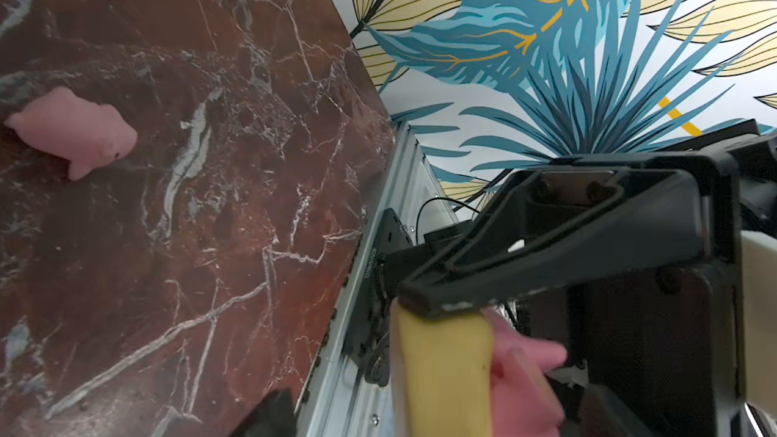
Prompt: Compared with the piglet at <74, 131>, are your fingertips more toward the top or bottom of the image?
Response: bottom

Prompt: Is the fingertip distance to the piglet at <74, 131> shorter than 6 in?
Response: no

